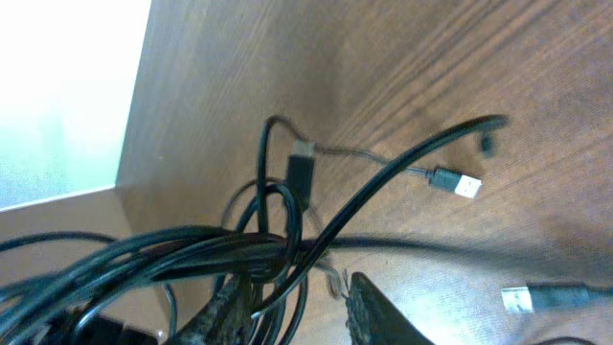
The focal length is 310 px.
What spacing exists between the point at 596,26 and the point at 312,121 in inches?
7.71

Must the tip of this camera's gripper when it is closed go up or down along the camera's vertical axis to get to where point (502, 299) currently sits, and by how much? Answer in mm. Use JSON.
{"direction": "down", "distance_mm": 49}

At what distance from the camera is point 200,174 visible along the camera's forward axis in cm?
47.6

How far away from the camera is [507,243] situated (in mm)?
194

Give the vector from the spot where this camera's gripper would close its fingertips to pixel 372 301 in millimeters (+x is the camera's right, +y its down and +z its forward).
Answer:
(16, -5, -23)

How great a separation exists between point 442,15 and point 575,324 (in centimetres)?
19.9

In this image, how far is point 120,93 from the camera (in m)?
0.610

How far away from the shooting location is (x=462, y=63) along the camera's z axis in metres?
0.192

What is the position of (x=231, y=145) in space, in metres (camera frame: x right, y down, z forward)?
(-0.093, -0.034, 0.399)

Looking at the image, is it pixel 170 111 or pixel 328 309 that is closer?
pixel 328 309

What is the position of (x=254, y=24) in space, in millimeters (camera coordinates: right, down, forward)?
(-52, -153, 322)

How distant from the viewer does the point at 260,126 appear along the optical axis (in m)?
0.349

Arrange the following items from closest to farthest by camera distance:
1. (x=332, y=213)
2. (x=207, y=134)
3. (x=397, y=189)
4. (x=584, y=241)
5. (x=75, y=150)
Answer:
(x=584, y=241) < (x=397, y=189) < (x=332, y=213) < (x=207, y=134) < (x=75, y=150)

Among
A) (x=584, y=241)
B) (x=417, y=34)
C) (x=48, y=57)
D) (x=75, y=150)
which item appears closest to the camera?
(x=584, y=241)

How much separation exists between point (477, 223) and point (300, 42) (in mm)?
208

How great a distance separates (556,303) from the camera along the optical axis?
18.2 cm

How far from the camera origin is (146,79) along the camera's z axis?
22.02 inches

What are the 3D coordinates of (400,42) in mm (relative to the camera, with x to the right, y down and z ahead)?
(68, -91, 217)

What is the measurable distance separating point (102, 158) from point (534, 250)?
85.0cm

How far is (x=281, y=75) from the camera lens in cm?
30.9

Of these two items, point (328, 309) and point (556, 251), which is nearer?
point (556, 251)

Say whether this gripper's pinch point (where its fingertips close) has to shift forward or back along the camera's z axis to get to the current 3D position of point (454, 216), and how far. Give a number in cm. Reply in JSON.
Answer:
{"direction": "forward", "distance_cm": 12.0}

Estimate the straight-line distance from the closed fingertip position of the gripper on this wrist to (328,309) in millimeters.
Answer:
260

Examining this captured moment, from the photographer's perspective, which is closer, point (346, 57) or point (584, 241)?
point (584, 241)

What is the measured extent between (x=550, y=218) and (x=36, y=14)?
24.30 inches

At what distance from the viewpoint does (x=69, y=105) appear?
1.897 ft

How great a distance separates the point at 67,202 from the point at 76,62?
1.478 feet
